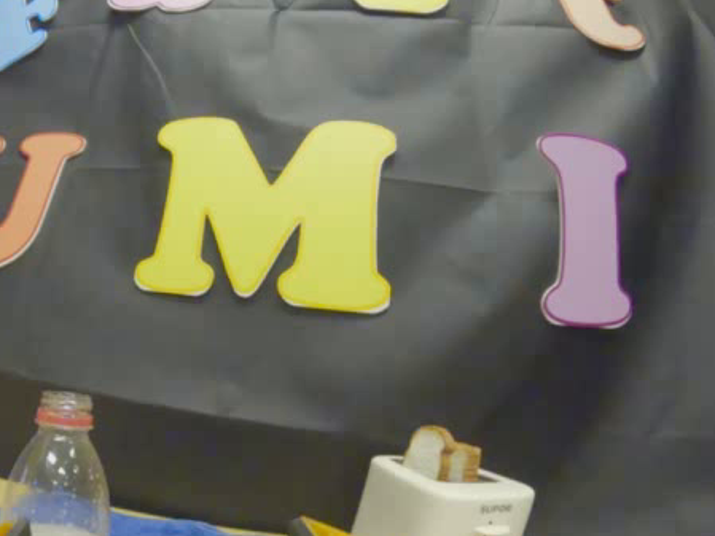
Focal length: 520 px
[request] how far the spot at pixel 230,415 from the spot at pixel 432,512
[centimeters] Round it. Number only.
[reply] 33
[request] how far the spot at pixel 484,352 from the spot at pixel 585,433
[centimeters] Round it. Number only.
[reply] 21
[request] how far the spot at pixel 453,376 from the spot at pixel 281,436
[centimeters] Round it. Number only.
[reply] 25
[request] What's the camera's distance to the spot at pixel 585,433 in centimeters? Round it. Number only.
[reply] 66
